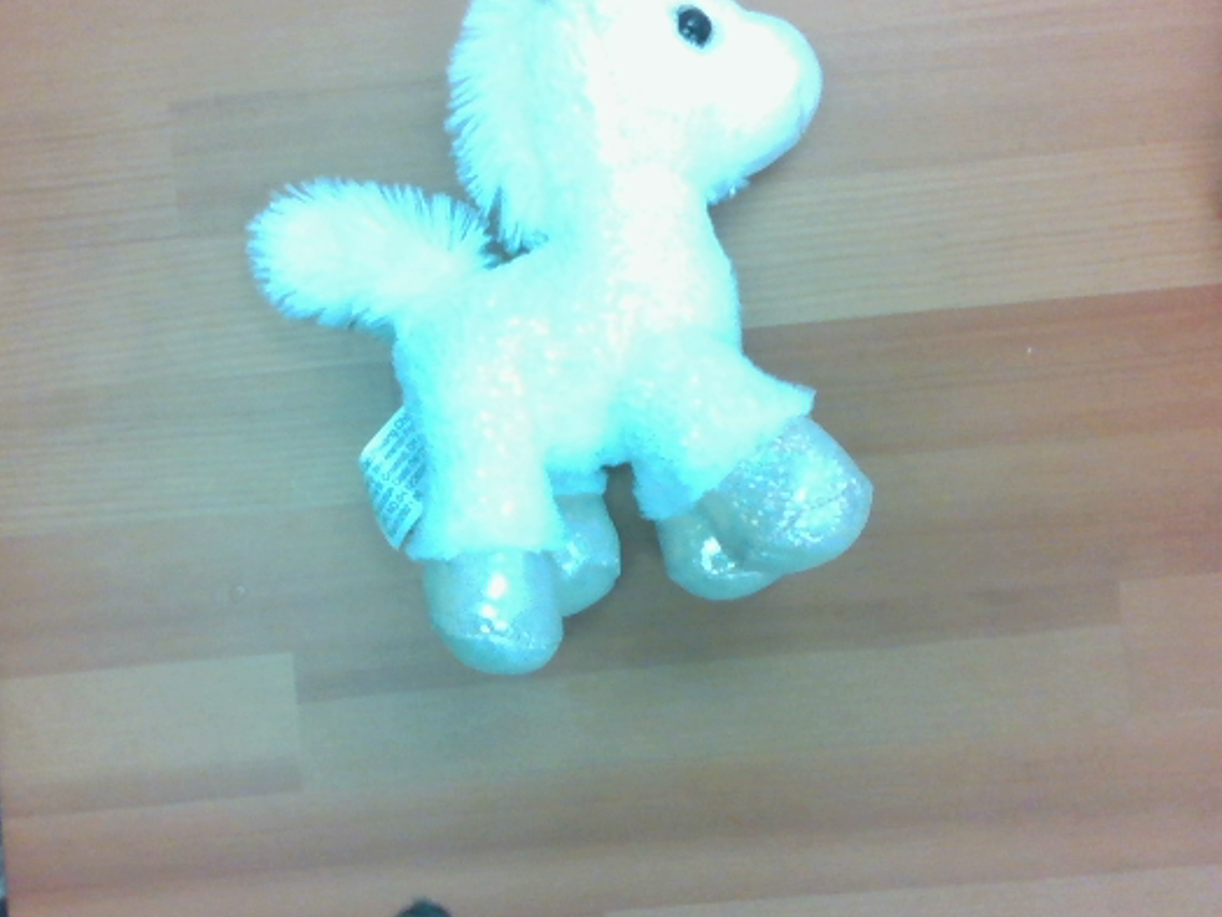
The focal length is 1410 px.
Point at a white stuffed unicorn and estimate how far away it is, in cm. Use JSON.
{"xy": [621, 96], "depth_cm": 38.1}
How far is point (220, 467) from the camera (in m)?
0.436
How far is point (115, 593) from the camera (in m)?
0.435
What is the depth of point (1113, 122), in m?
0.432
